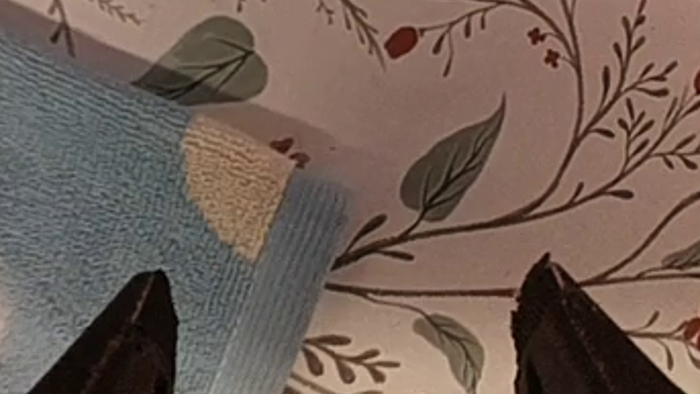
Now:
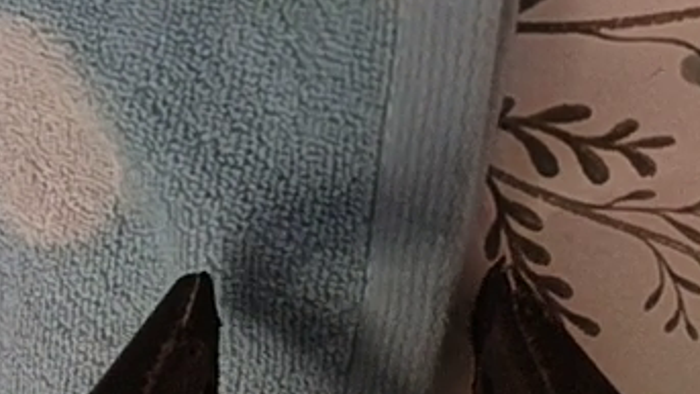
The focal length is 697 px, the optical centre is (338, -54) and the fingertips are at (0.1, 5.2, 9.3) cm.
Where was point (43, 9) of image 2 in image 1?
out of view
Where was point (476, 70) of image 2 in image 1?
[300, 323]
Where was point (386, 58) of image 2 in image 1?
[238, 301]
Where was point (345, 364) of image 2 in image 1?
out of view
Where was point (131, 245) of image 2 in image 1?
[4, 383]
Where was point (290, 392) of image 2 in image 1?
out of view
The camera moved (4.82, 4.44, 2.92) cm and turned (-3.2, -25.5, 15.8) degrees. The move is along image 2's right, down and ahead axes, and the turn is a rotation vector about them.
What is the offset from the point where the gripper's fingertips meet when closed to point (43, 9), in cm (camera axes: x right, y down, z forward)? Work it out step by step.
Same point in image 1: out of view, so can't triangulate
Depth by eye: about 11.7 cm
Right of the camera: about -5.3 cm
Down from the camera: about 1.1 cm
From the fingertips = (right, down, depth) - fingertips = (-5.3, 1.1, 11.7) - (0.1, 5.2, 9.3) = (-5.4, -4.1, 2.4) cm
Between the fingers? no
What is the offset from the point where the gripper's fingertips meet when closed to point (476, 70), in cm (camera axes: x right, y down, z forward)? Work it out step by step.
Same point in image 1: (300, 323)
Lens distortion: large, but it has little effect on this depth
Corrected for the turn = (300, 323) rotated by (3.2, 25.5, -15.8) degrees = (730, 264)
Shift in x = 730 - 476 = 254 px
Pixels from centre = 730 - 338 = 392 px
Depth = (focal length * move right - pixels from centre * move ahead) / shift = (697 * 4.82 - 392 * 2.92) / 254 = (3359.54 - 1144.64) / 254 = 2214.9 / 254 = 8.7 cm
Right of the camera = (x - centre x) * depth / focal length = (476 - 338) * 8.7 / 697 = 1.7 cm
Down from the camera = (y - centre y) * depth / focal length = (70 - (-54)) * 8.7 / 697 = 1.5 cm
From the fingertips = (right, down, depth) - fingertips = (1.7, 1.5, 8.7) - (0.1, 5.2, 9.3) = (1.6, -3.7, -0.6) cm
Between the fingers? no
